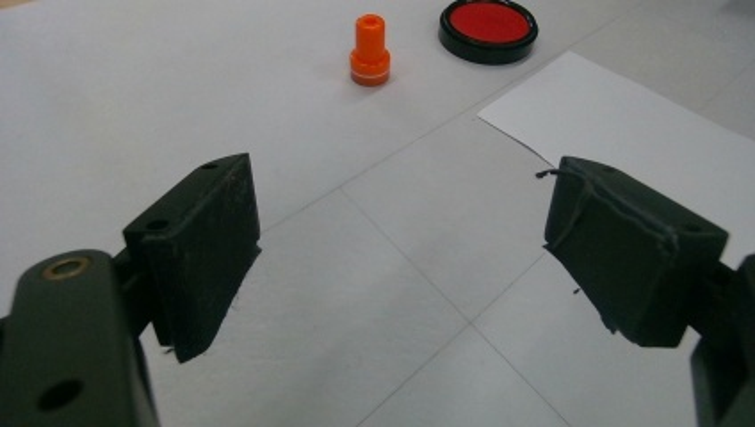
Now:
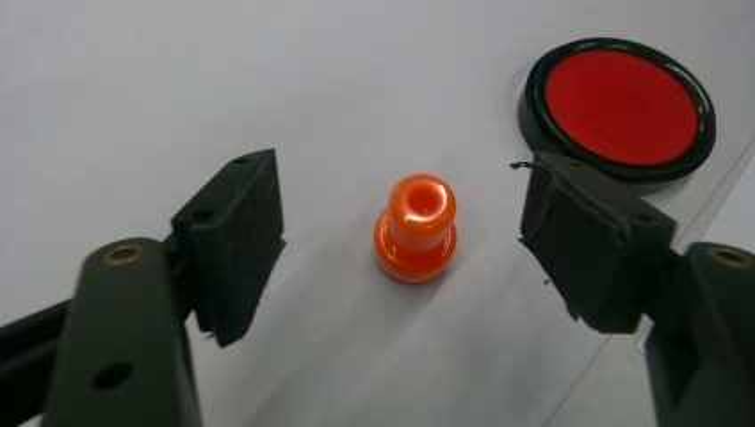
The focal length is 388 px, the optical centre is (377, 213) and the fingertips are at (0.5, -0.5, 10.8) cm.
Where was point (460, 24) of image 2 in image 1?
out of view
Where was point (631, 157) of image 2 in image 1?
[496, 39]
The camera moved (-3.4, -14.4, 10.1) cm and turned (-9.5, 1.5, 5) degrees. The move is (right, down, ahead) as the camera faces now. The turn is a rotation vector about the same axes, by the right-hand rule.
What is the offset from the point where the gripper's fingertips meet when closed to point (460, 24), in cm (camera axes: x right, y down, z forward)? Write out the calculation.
Same point in image 1: out of view, so can't triangulate
Estimated depth: about 17.9 cm
Right of the camera = (x - centre x) * depth / focal length = (460 - 377) * 17.9 / 388 = 3.8 cm
Down from the camera = (y - centre y) * depth / focal length = (24 - 213) * 17.9 / 388 = -8.7 cm
Offset = (right, down, depth) - fingertips = (3.8, -8.7, 17.9) - (0.5, -0.5, 10.8) = (3.3, -8.2, 7.1) cm
Between the fingers? no
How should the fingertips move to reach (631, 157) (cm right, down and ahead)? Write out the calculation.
Same point in image 1: (496, 39)
Lens distortion: small
With the camera's turn undone = (496, 39) rotated by (9.5, -1.5, -5) degrees = (476, -54)
Parallax in y = -54 - 157 = -211 px
Pixels from centre = -54 - 213 = -267 px
Depth = (focal length * move down - pixels from centre * move ahead) / parallax = (388 * (-14.4) - (-267) * 10.1) / (-211) = (-5587.2 - (-2696.7)) / (-211) = -2890.5 / (-211) = 13.7 cm
Right of the camera = (x - centre x) * depth / focal length = (631 - 377) * 13.7 / 388 = 9.0 cm
Down from the camera = (y - centre y) * depth / focal length = (157 - 213) * 13.7 / 388 = -2.0 cm
Offset = (right, down, depth) - fingertips = (9.0, -2.0, 13.7) - (0.5, -0.5, 10.8) = (8.5, -1.5, 2.9) cm
Between the fingers? no
